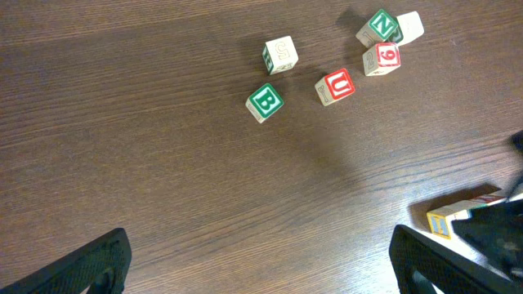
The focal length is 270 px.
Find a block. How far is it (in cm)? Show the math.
Position in the image: (280, 55)
Opposite edges: (264, 60), (295, 50)
Apparent span = sqrt((295 - 264)^2 + (60 - 50)^2) = 33 px
Real span ≈ 3.7 cm
Depth = focal length * real span / apparent span = 270 * 3.7 / 33 = 30.3 cm
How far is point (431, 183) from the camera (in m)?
0.347
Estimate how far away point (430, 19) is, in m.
0.368
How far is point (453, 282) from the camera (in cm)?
6.5
